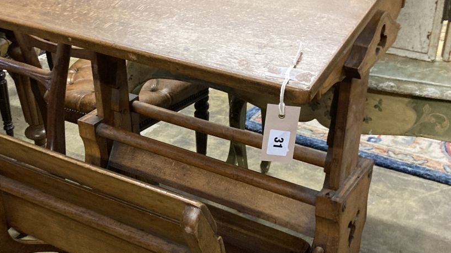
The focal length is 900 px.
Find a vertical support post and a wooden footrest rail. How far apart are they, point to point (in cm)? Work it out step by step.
Vertical support post: at (339, 249), depth ≈ 133.2 cm
Wooden footrest rail: at (221, 130), depth ≈ 147.0 cm
Gap in the image plane ≈ 24.6 cm
Depth gap = 147.0 - 133.2 = 13.8 cm
Distance = √(gap in the image plane² + depth gap²) = √(24.6² + 13.8²) = 28.2 cm
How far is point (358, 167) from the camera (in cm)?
135.0
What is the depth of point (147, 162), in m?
1.518
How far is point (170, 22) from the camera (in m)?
1.202
